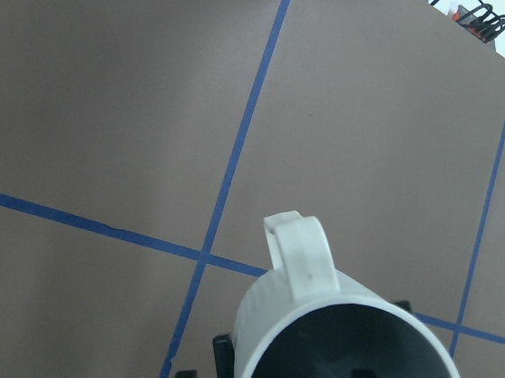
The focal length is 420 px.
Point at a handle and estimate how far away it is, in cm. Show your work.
Position in the image: (297, 244)
Edges: (291, 211), (310, 295)
Apparent size = sqrt((310 - 291)^2 + (295 - 211)^2) = 86 px
Real size ≈ 3.8 cm
Depth = focal length * real size / apparent size = 420 * 3.8 / 86 = 18.6 cm
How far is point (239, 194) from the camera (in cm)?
44.5
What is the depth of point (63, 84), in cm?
37.4
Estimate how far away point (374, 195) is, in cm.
52.2
